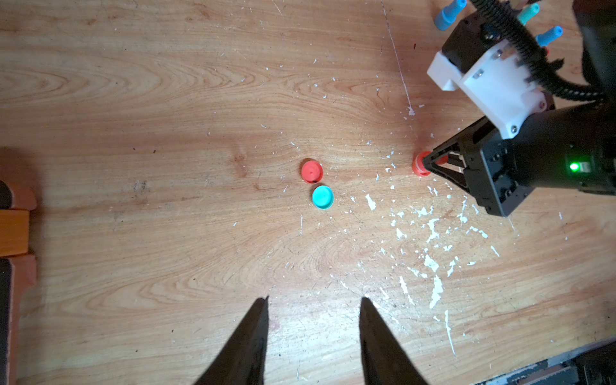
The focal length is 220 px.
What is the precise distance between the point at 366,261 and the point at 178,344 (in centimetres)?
21.4

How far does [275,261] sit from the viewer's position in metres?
0.242

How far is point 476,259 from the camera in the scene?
300mm

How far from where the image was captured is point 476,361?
280mm

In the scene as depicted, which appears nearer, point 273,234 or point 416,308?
point 273,234

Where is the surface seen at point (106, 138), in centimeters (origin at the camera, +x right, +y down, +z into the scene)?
(-21.0, -4.7, 22.1)

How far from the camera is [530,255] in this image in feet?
1.057

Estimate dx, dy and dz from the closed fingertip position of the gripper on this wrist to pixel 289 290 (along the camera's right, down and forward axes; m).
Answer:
(-0.024, 0.058, 0.146)

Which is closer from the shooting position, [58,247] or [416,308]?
[58,247]

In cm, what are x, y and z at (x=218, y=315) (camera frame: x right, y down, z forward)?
(-9.6, 12.5, 22.3)

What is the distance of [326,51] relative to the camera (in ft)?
0.956

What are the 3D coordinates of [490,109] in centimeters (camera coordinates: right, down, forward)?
(14.3, -5.7, 17.2)

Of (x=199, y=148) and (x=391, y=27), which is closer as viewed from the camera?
(x=199, y=148)

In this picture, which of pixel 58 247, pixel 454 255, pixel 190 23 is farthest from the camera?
pixel 454 255

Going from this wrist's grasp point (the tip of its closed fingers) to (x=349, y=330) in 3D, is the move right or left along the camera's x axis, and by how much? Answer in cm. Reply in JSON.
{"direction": "right", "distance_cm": 4.5}

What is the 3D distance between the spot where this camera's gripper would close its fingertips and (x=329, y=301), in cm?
17.2

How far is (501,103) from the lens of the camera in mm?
171

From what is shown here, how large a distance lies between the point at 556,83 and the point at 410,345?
0.280 meters

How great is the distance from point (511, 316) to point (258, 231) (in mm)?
365

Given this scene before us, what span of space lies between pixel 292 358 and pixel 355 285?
100 millimetres

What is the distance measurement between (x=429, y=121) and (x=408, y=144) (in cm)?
5.1

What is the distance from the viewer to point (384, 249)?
0.272 m

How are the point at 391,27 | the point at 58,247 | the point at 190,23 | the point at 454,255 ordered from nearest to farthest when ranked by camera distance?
1. the point at 58,247
2. the point at 190,23
3. the point at 454,255
4. the point at 391,27

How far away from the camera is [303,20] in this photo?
29.0cm

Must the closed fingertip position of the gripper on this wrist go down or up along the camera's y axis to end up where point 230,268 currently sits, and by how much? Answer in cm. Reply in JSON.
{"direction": "down", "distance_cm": 3.2}

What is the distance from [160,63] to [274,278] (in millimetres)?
260

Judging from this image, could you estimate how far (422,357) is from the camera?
264mm
